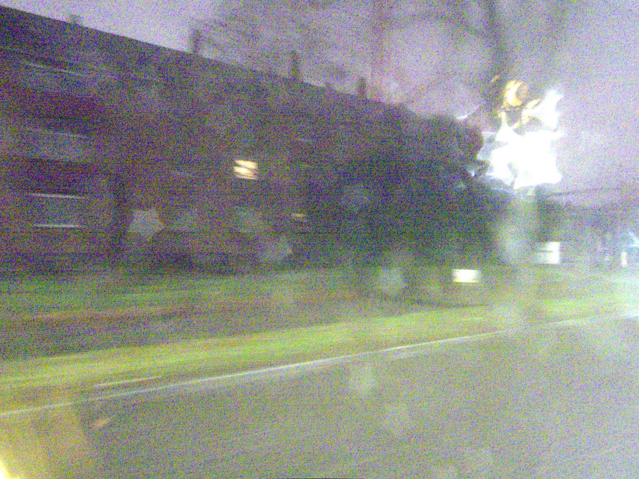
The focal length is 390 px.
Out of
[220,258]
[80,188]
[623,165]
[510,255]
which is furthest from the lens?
[623,165]

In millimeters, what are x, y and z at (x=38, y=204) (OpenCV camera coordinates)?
(-12577, -1493, 17669)

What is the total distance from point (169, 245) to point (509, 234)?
55.6 ft

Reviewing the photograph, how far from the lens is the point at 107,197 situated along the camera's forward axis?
18894mm

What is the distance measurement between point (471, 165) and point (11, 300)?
15171 mm

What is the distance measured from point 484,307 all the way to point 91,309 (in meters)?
7.66

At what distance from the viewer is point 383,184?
14.1 m

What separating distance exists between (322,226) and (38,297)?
1107 cm

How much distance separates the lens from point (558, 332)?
785 cm

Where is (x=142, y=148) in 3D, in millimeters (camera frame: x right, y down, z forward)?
(-8814, -4361, 19678)

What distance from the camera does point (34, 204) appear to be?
17.6m

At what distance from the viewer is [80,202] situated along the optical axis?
1840 cm

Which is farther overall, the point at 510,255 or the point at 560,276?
the point at 560,276

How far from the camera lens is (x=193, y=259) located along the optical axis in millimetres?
21033

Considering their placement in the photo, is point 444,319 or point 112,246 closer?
point 444,319

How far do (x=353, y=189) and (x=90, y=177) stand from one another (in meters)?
11.8

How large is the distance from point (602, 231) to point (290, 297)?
1199 inches

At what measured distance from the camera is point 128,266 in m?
17.3

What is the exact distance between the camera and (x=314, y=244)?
53.4 feet

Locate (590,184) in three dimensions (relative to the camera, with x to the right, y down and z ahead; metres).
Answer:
(24.55, -4.81, 35.45)

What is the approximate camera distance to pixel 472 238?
15.1 meters

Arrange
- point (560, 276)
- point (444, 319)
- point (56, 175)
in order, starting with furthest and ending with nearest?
point (56, 175)
point (560, 276)
point (444, 319)

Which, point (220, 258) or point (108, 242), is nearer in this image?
point (108, 242)
